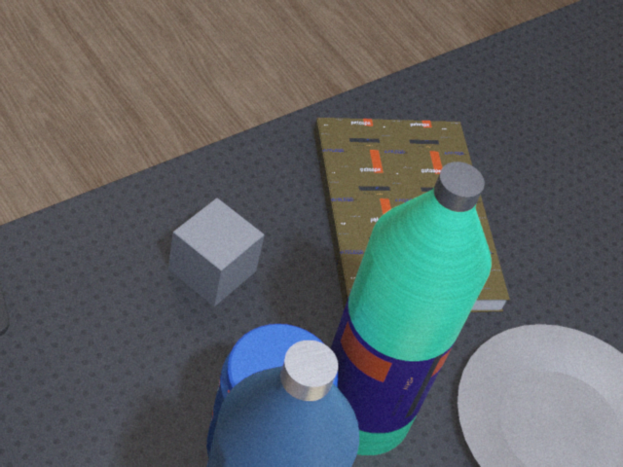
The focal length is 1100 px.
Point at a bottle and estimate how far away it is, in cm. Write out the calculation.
Pixel: (410, 305)
Opposite edges: (355, 279), (459, 332)
Span in pixels = √((459 - 355)² + (332 - 279)²) = 117 px
Real span ≈ 8.5 cm
Depth = focal length · real span / span in pixels = 1100 · 8.5 / 117 = 79.9 cm
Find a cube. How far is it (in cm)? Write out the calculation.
Pixel: (215, 251)
Opposite edges: (187, 284), (242, 217)
Span in pixels = √((242 - 187)² + (284 - 217)²) = 87 px
Real span ≈ 8.0 cm
Depth = focal length · real span / span in pixels = 1100 · 8.0 / 87 = 101.1 cm
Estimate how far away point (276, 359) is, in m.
0.82
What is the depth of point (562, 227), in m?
1.13
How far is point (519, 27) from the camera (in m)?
1.32
